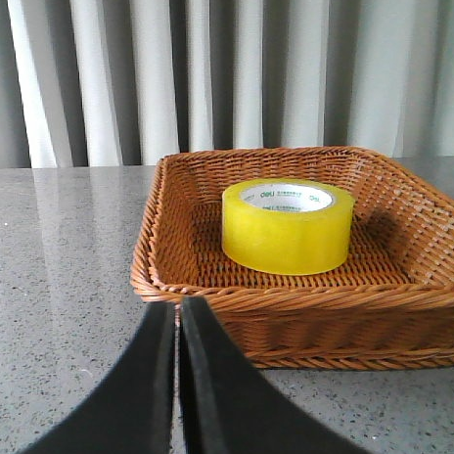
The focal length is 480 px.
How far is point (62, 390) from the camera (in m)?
0.295
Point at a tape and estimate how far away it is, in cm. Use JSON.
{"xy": [287, 226], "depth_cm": 37.6}
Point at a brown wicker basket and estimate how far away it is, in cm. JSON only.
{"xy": [411, 301], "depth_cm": 25.3}
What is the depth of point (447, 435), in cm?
25.4
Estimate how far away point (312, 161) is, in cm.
55.0
